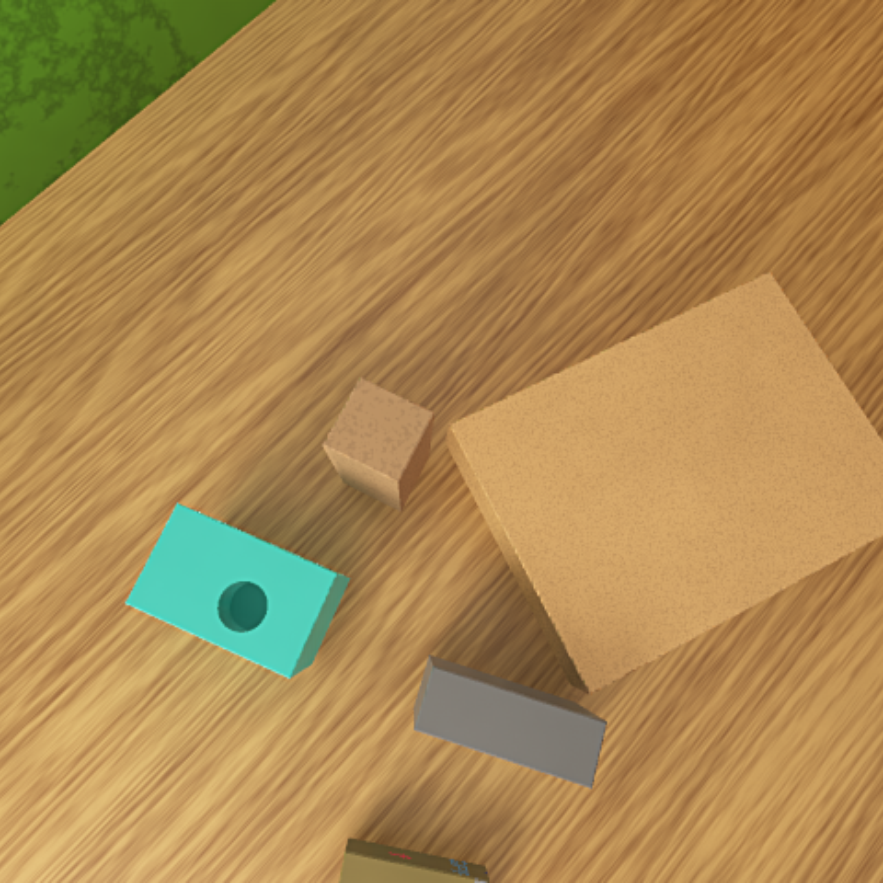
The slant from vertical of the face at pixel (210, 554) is 90°.
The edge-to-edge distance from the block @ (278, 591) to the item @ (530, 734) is 6 centimeters.
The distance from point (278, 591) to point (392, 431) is 9 centimeters.
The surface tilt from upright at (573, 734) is 90°.
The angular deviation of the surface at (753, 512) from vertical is 90°.
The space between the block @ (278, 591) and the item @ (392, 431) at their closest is 5 centimeters.
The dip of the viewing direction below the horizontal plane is 76°.
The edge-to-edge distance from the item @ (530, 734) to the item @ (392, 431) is 8 centimeters.
